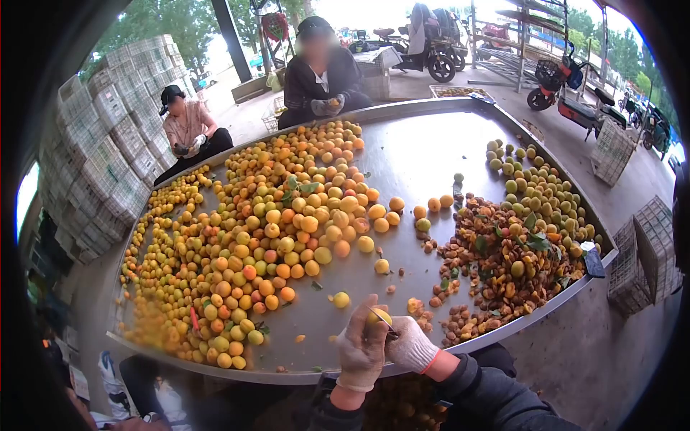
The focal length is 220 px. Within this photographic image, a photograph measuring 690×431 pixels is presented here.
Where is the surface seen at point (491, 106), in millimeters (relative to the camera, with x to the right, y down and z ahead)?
(754, -614, 936)

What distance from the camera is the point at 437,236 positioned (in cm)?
57.5

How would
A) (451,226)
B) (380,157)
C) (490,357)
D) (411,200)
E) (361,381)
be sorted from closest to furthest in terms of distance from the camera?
(361,381), (490,357), (451,226), (411,200), (380,157)

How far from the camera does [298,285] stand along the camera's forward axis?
55.1 centimetres

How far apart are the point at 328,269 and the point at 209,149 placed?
142.2 cm

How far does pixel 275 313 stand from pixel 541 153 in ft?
3.812

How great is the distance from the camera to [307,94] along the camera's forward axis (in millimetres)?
1043

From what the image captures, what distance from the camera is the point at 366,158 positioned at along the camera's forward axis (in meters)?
0.840

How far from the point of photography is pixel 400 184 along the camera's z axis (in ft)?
2.382

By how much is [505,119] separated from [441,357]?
1163 millimetres

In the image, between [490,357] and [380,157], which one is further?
[380,157]

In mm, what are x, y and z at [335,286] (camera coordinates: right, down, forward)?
(-49, 174, 539)

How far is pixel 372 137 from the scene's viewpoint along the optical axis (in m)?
0.923

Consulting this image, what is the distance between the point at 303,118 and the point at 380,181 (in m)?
0.590

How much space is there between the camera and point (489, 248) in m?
0.497

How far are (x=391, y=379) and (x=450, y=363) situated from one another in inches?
14.64

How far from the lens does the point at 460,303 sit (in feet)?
1.481

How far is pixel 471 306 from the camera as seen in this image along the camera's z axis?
1.449 feet

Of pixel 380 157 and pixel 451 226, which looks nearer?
pixel 451 226

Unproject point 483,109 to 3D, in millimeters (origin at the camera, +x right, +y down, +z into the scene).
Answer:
(710, -596, 962)

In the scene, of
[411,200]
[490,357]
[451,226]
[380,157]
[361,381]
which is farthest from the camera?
[380,157]

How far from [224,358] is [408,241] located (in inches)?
22.73
